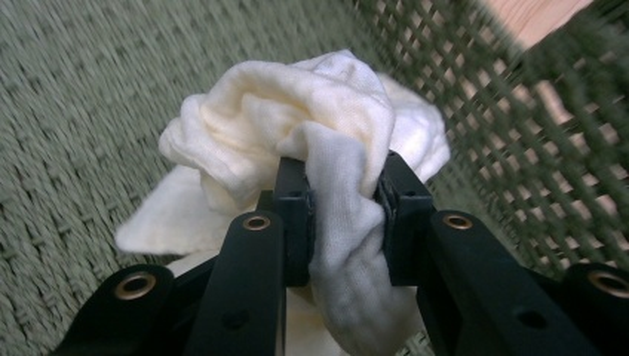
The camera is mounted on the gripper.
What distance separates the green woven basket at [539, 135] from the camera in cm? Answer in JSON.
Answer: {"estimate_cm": 13.0}
